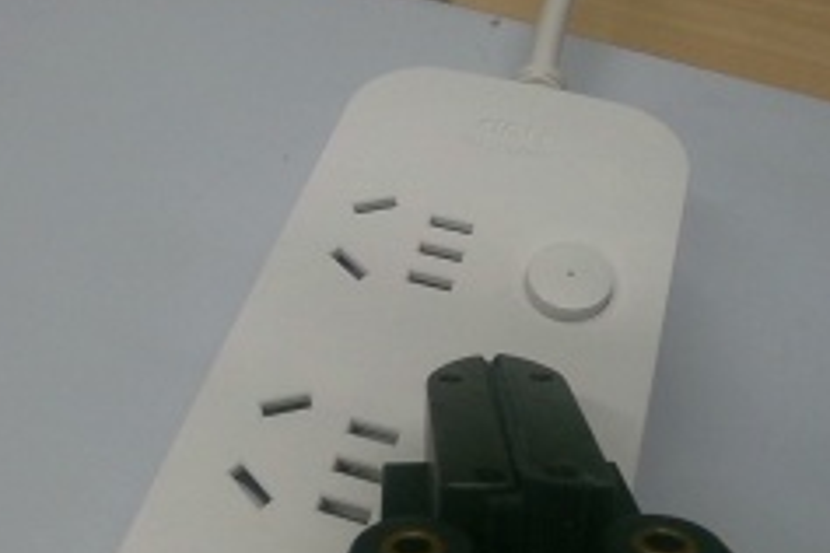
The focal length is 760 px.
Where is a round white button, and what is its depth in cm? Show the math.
Position in the image: (569, 281)
Edges: (527, 281), (611, 281)
Size in the image = 611 - 527 = 84 px
True size ≈ 1.4 cm
Depth = focal length × true size / size in the image = 760 × 1.4 / 84 = 12.7 cm
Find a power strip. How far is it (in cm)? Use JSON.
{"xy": [418, 288], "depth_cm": 12.4}
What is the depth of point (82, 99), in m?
0.189
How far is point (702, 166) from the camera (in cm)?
17.8
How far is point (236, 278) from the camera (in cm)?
16.2
